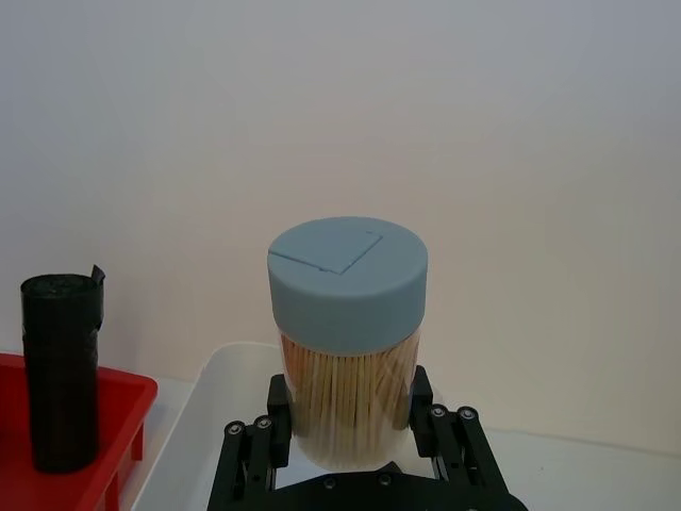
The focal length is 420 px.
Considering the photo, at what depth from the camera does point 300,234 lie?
0.124 metres

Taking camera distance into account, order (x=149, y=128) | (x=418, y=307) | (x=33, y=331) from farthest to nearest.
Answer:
1. (x=149, y=128)
2. (x=33, y=331)
3. (x=418, y=307)

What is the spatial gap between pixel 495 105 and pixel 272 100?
0.188 metres

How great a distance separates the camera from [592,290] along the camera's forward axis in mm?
424

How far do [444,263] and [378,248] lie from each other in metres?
0.310

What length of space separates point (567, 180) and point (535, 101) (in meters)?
0.080

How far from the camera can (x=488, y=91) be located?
349 millimetres

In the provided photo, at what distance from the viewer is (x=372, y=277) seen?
0.344 feet

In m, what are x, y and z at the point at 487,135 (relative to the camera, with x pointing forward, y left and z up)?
(0.364, -0.130, 0.105)

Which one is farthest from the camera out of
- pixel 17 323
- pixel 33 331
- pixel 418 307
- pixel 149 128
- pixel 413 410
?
pixel 17 323

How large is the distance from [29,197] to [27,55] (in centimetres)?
12.1

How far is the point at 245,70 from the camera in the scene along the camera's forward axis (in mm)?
343

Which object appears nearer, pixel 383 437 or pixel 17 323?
pixel 383 437

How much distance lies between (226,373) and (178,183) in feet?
0.571

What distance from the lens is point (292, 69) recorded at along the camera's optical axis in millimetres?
342

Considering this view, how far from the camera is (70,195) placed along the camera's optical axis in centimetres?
38.1

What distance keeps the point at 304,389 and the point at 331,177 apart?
27.7 centimetres

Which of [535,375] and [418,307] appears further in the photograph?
[535,375]

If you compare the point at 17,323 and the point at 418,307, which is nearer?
the point at 418,307

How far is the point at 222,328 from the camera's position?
1.446 feet

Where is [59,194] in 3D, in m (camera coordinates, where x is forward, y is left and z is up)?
(0.380, 0.256, 0.057)

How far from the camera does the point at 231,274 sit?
416mm

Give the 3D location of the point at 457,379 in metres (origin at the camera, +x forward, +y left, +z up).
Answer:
(0.472, -0.134, -0.139)
